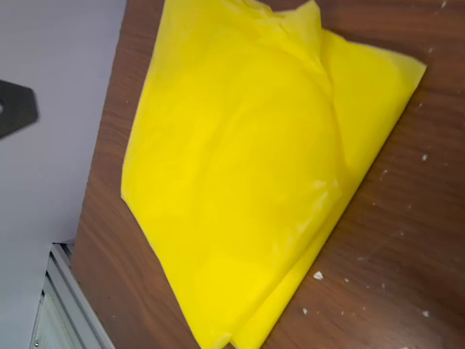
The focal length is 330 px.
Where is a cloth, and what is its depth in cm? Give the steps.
Position in the image: (269, 106)
Edges: (160, 263), (311, 0)
Size in the image = √((311 − 160)² + (263 − 0)²) = 303 px
True size ≈ 18.7 cm
Depth = focal length × true size / size in the image = 330 × 18.7 / 303 = 20.4 cm
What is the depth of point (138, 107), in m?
0.303
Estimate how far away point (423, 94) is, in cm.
14.7
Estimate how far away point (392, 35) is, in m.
0.159
